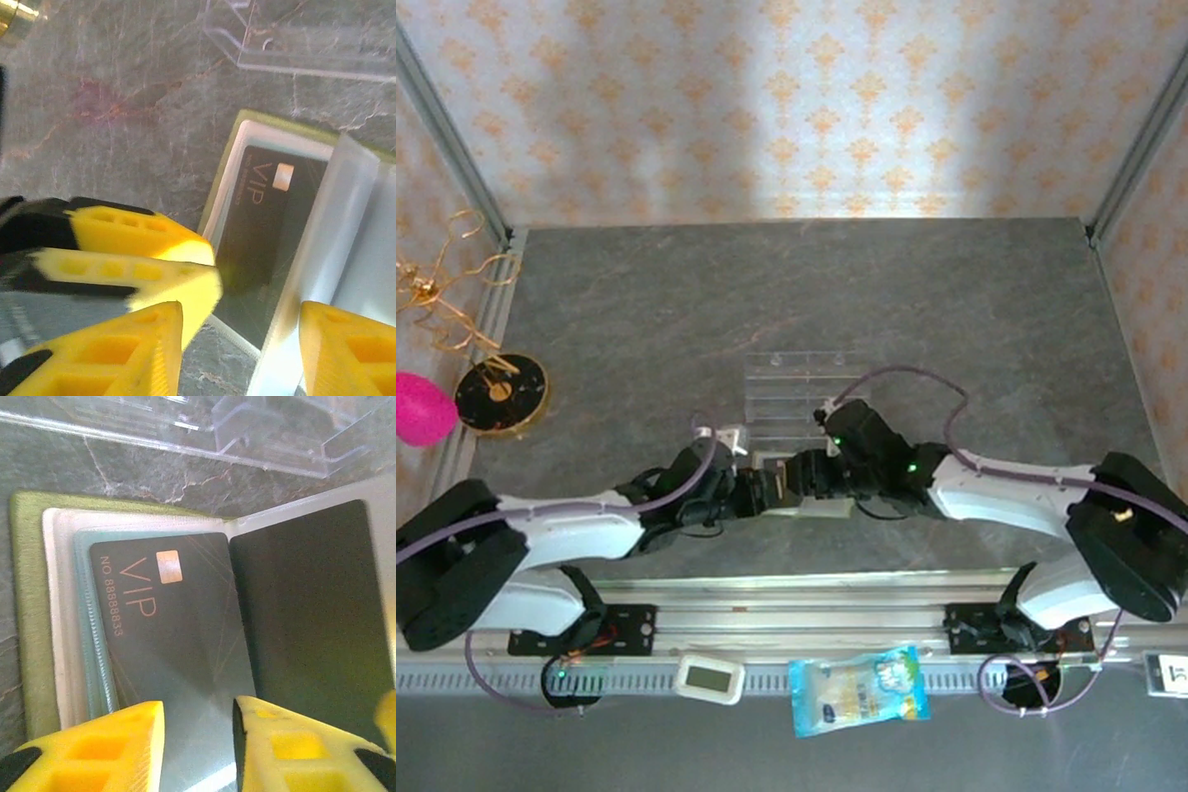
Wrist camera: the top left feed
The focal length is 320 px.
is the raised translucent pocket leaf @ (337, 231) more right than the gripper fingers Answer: Yes.
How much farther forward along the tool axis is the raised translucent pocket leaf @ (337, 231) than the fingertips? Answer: 3.4 cm.
